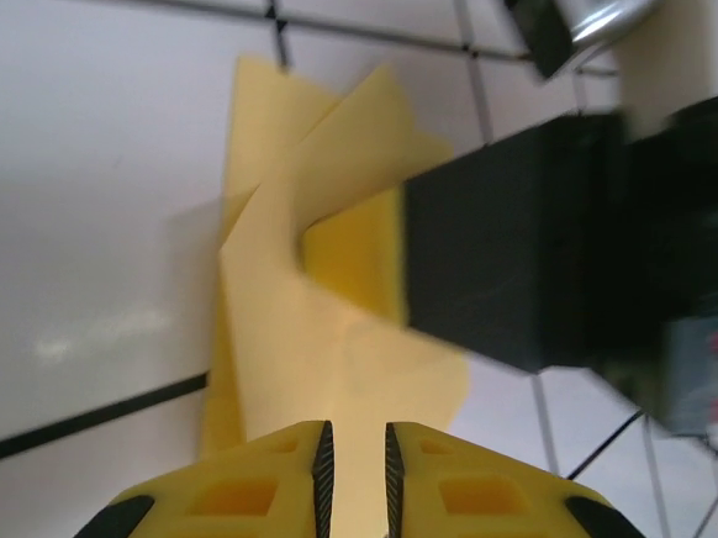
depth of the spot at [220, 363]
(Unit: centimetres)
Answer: 12.8
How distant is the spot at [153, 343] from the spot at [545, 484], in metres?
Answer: 0.092
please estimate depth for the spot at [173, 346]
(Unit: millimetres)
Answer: 121
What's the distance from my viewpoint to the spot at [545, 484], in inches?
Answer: 2.7
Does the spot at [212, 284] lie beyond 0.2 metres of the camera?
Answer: no
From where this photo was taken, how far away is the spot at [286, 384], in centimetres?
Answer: 13.9
